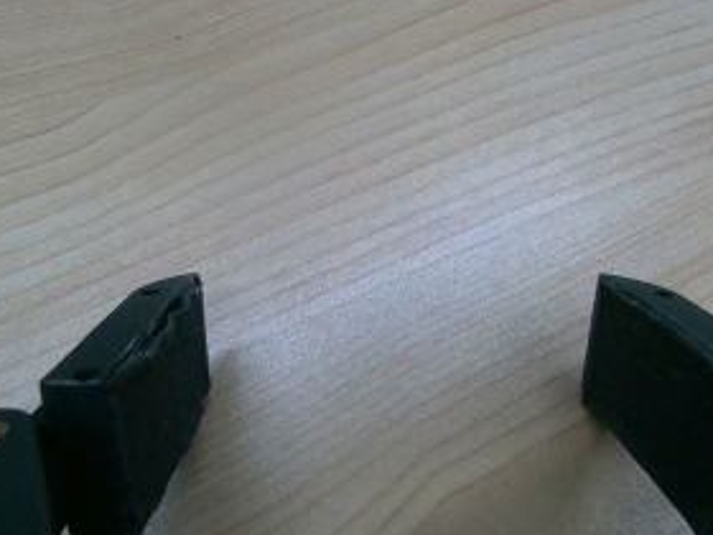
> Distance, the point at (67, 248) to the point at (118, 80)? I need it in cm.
About 5 cm
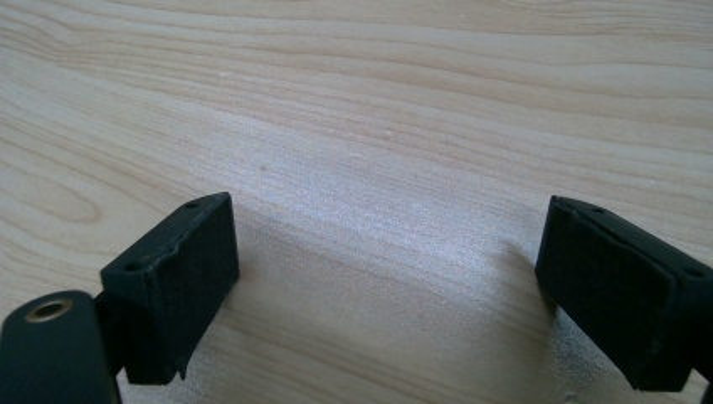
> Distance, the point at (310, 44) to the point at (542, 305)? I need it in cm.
About 12 cm
